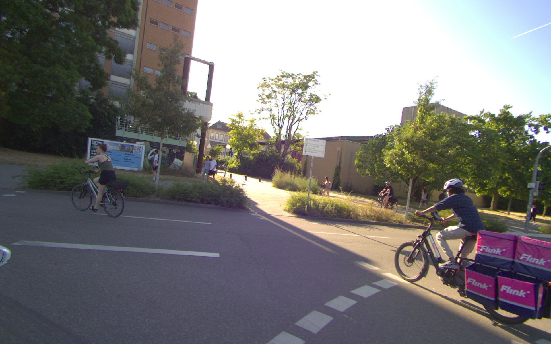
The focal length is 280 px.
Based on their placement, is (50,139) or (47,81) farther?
(50,139)

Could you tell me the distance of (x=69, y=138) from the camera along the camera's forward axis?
23.8 m

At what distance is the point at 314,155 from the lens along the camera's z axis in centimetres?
1273

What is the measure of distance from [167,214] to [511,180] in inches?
1345

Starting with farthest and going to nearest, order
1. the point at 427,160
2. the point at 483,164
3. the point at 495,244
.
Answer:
the point at 483,164 → the point at 427,160 → the point at 495,244

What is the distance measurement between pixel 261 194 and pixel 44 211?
38.2 feet

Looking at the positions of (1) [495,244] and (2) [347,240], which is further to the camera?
(2) [347,240]

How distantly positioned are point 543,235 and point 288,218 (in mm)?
17540

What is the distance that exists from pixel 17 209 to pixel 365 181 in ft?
107

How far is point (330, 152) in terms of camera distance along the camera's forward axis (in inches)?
1373

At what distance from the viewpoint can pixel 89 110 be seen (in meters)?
24.9

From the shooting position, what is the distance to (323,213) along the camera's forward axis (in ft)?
41.3

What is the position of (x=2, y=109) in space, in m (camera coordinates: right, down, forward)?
(-16.21, -4.02, 16.73)

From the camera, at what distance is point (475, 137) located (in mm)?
21944

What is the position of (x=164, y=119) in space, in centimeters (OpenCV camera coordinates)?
(-428, -219, 1073)

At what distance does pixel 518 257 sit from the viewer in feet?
11.9

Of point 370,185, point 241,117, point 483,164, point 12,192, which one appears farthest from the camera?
point 241,117

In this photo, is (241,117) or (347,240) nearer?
(347,240)

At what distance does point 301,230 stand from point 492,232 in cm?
548

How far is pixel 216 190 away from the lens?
11770 mm

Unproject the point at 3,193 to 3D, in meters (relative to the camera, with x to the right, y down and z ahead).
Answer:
(-8.34, 0.42, 8.66)

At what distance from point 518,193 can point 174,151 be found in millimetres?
33746

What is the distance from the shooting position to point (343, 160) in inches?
1288
